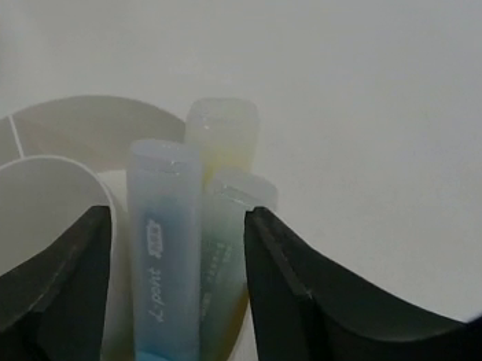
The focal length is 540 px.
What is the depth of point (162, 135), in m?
0.237
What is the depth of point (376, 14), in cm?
34.4
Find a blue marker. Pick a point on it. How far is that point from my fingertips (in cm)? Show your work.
Where the fingertips would meet: at (176, 225), depth ≈ 14.9 cm
Blue marker: at (166, 170), depth ≈ 15.5 cm
Ahead = object depth - fingertip depth = 15.5 - 14.9 = 0.6 cm
Right of the fingertips ≈ -0.3 cm
Down from the fingertips ≈ -1.5 cm
Total distance = sqrt(ahead^2 + right^2 + down^2) = sqrt(0.6^2 + (-0.3)^2 + (-1.5)^2) = 1.6 cm
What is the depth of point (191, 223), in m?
0.161
